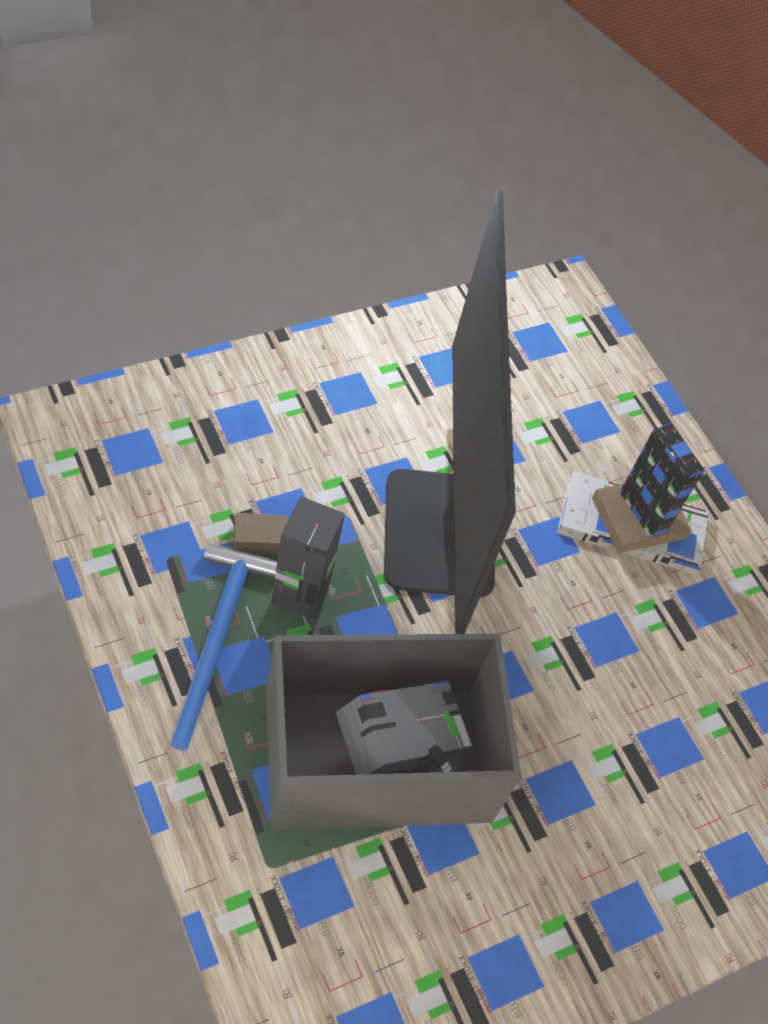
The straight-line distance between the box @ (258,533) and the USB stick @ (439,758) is 0.46 metres.
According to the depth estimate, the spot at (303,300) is 3.38 metres from the camera.
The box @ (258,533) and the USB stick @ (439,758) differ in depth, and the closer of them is the USB stick.
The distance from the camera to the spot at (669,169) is 3.89 metres.
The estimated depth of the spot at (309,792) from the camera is 1.56 metres.
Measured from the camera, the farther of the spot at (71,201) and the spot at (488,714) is the spot at (71,201).
